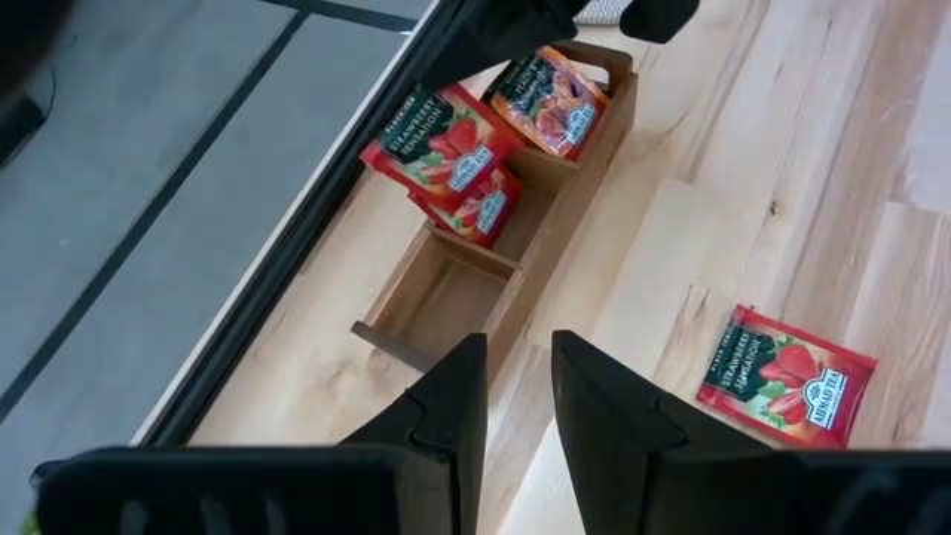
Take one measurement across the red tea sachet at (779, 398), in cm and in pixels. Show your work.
Physical size ≈ 6.4 cm
Opposite edges: (765, 434), (806, 334)
Size in pixels = √((806 − 765)² + (434 − 334)²) = 108 px
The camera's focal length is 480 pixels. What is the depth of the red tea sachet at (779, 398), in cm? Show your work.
Depth = focal length × physical size / size in pixels = 480 × 6.4 / 108 = 28.4 cm
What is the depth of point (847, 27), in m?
0.353
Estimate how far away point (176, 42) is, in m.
2.071
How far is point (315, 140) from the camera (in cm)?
163.4
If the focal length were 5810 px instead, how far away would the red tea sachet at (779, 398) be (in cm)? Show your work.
Depth = focal length × physical size / size in pixels = 5810 × 6.4 / 108 = 344.3 cm
